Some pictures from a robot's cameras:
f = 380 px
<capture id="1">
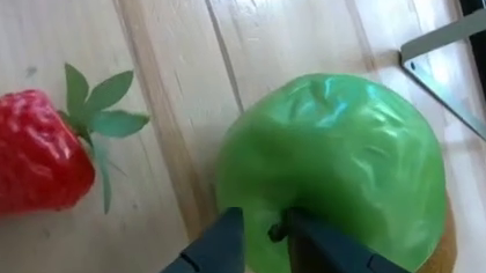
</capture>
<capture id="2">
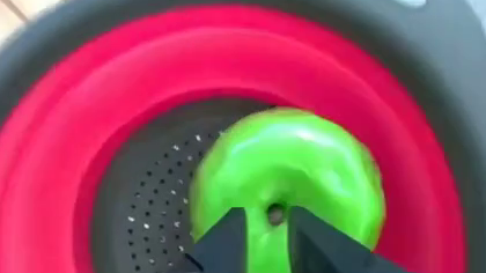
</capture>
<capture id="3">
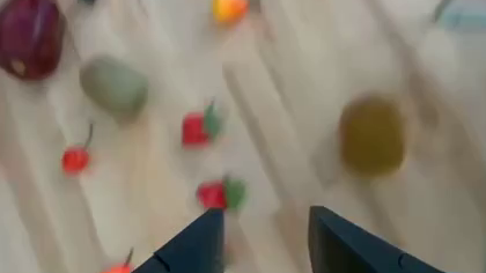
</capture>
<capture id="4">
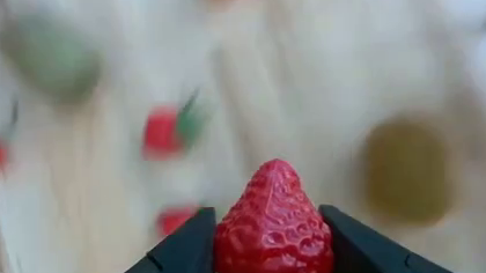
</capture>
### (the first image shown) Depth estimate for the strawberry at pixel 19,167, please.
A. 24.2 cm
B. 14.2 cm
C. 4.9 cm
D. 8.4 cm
D

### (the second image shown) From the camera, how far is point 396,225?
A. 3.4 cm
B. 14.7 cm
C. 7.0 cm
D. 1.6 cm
B

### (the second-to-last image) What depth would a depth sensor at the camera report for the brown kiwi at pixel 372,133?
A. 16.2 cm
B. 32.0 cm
B

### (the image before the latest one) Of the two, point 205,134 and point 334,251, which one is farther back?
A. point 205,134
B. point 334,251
A

